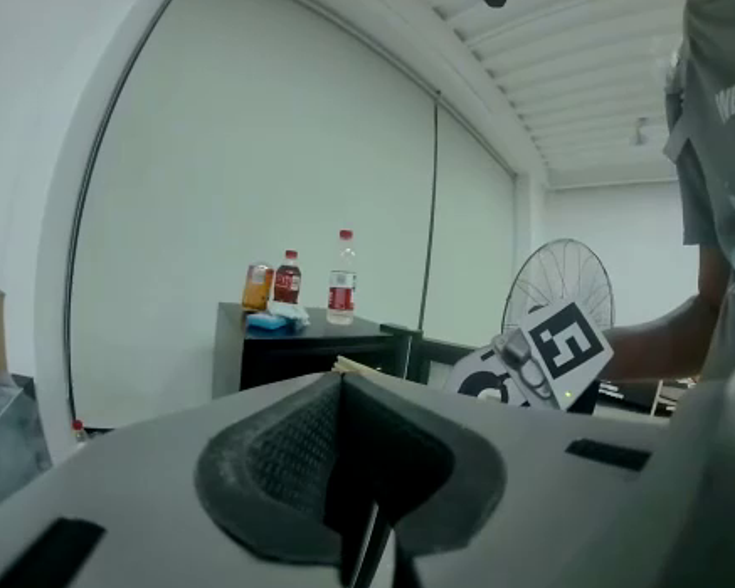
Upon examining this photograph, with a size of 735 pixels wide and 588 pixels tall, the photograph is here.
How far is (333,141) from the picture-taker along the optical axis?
1.053m

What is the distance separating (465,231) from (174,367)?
2.051 metres

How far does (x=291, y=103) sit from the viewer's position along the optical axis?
0.882 metres

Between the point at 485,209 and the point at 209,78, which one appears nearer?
the point at 209,78

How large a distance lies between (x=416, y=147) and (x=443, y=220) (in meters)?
0.551

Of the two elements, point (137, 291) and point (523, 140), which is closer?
point (137, 291)

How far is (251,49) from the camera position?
2.312ft

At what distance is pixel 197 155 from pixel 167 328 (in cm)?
63.0

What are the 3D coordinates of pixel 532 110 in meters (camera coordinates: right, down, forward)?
(1.746, -1.785, 1.937)

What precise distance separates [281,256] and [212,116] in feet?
2.029

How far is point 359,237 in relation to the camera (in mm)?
1234

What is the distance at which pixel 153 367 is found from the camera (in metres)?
0.723

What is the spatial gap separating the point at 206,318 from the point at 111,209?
1.643 ft

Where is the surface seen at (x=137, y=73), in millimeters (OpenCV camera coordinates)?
(-813, -749, 465)

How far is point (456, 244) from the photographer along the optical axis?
1880mm

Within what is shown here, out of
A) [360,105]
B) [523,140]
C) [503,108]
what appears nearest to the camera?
[360,105]

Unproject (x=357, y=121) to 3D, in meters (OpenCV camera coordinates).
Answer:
(-0.040, -0.895, 1.128)

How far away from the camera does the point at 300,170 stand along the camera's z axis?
968 mm

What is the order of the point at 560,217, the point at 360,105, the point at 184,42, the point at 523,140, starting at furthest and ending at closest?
the point at 560,217 → the point at 523,140 → the point at 360,105 → the point at 184,42

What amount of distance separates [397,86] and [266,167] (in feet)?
3.642

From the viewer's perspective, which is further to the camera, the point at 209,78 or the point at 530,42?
the point at 530,42

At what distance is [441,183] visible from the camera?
1.678 meters

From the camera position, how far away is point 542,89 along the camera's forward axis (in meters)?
1.612
